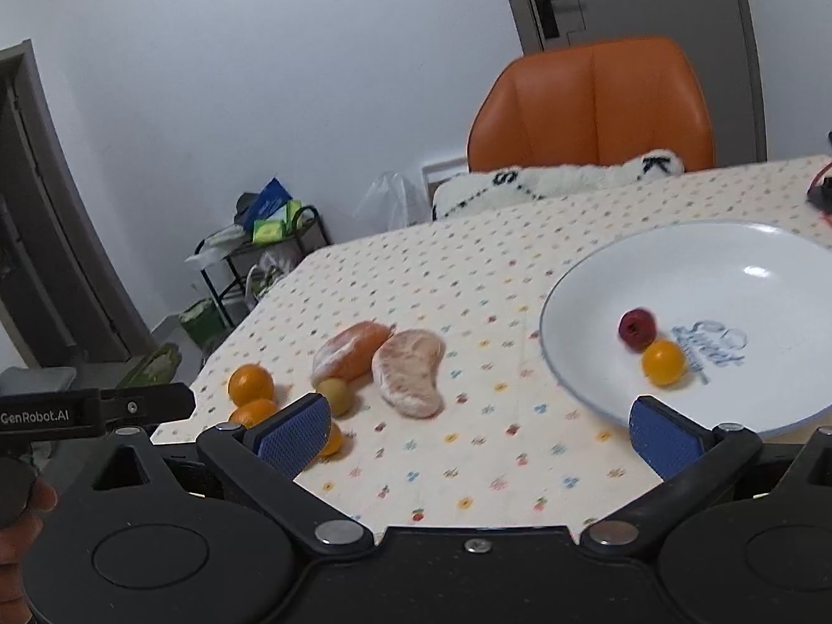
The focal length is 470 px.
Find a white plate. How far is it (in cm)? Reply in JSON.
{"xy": [779, 326], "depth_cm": 25.3}
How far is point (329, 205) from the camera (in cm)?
196.1
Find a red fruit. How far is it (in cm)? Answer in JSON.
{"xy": [636, 328], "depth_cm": 27.6}
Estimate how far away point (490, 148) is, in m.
0.886
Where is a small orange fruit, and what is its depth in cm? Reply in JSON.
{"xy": [664, 363], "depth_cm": 23.7}
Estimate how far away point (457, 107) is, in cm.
169.6
